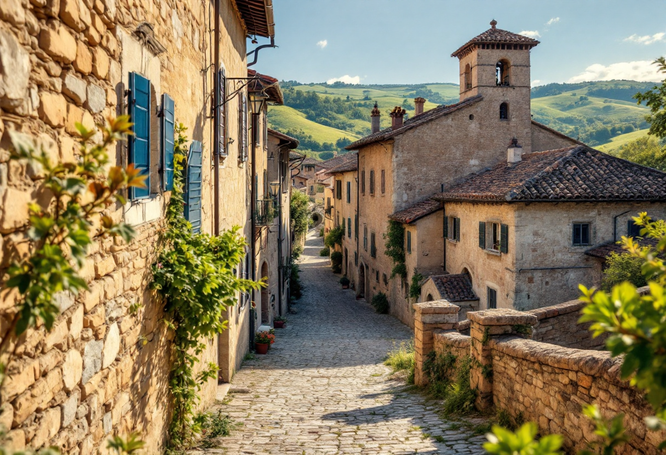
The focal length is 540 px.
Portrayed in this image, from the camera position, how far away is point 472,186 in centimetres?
2136

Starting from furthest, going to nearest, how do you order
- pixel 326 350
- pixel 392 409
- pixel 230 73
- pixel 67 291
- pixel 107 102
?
pixel 326 350, pixel 230 73, pixel 392 409, pixel 107 102, pixel 67 291

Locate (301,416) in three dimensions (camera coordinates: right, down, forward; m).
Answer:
(-0.52, 3.12, 8.91)

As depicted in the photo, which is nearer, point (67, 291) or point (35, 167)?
point (35, 167)

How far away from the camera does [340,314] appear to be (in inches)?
1034

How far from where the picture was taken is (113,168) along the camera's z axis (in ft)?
7.45

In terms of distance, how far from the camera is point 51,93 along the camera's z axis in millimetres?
3021

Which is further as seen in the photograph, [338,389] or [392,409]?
[338,389]

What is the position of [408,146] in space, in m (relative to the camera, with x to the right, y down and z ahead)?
(3.46, -3.68, 24.67)

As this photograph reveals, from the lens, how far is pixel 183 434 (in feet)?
21.5

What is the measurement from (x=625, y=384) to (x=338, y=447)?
3725 millimetres

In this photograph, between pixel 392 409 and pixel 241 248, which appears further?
pixel 392 409

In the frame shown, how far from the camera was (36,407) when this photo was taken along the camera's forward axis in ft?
9.62

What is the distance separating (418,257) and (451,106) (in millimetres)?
7673

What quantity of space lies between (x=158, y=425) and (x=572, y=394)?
4569mm

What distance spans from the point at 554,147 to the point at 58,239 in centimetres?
2684

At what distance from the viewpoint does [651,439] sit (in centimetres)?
466

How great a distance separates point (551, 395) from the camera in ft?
21.3

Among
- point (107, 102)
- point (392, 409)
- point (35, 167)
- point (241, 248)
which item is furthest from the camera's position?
point (392, 409)

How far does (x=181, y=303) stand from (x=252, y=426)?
10.7ft

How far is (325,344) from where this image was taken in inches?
706

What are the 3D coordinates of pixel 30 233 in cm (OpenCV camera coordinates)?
(-115, 2, 206)

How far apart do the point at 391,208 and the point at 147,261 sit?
2058 centimetres
